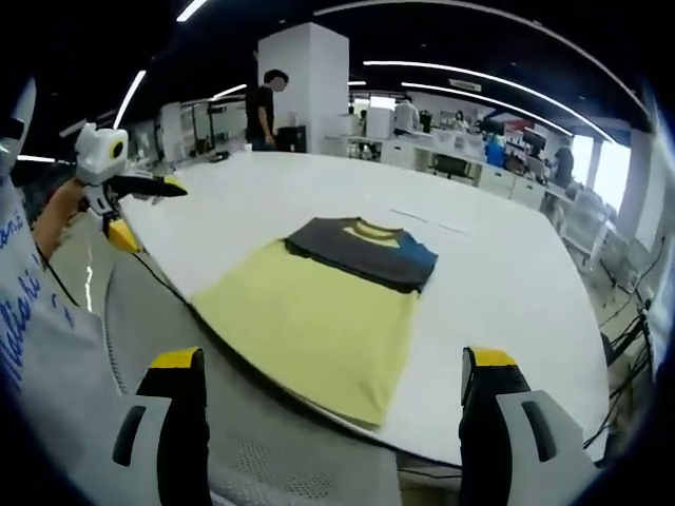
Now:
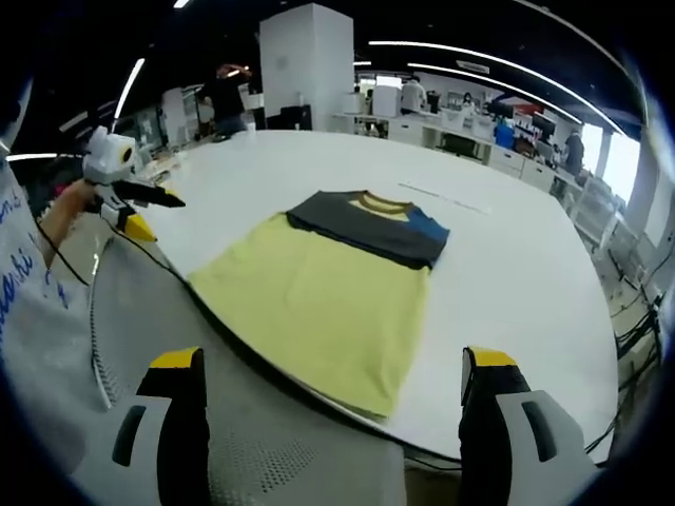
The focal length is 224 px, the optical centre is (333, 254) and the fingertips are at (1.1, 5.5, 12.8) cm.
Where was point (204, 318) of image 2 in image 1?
[204, 335]
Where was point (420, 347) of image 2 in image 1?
[409, 364]
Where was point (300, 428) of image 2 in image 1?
[295, 435]
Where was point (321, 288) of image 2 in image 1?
[316, 311]
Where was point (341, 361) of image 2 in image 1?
[335, 375]
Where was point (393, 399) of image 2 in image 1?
[384, 410]
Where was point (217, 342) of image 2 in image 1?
[218, 357]
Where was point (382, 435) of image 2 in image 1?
[375, 443]
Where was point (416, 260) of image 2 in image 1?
[405, 285]
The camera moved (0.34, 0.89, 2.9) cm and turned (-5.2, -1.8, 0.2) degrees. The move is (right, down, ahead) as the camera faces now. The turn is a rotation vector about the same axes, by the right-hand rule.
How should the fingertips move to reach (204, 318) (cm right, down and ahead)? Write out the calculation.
Match in image 1: (204, 335)
Lens distortion: too large to triangulate
Depth ≈ 28.7 cm
Right of the camera ≈ -19.5 cm
Down from the camera ≈ 9.8 cm
Offset = (right, down, depth) − fingertips = (-19.5, 9.8, 28.7) − (1.1, 5.5, 12.8) = (-20.6, 4.3, 15.9) cm
Is that point where the fingertips would close? no
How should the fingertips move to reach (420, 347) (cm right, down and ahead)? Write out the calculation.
Match in image 1: (409, 364)
Lens distortion: too large to triangulate
Depth ≈ 24.7 cm
Right of the camera ≈ 10.9 cm
Down from the camera ≈ 11.7 cm
Offset = (right, down, depth) − fingertips = (10.9, 11.7, 24.7) − (1.1, 5.5, 12.8) = (9.8, 6.2, 11.9) cm
Is that point where the fingertips would close? no
